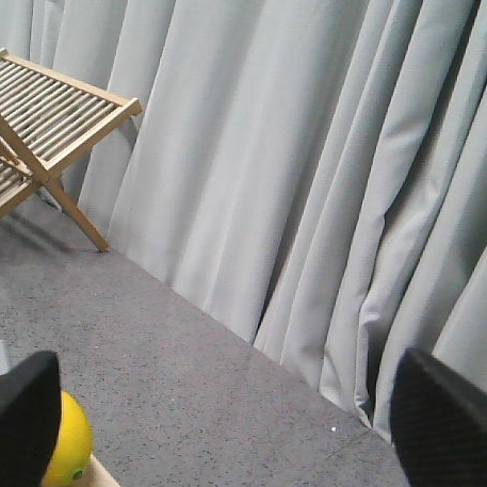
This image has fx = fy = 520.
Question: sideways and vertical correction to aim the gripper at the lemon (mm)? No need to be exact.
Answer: Left: 117mm, down: 207mm

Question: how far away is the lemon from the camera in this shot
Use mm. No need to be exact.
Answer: 385mm

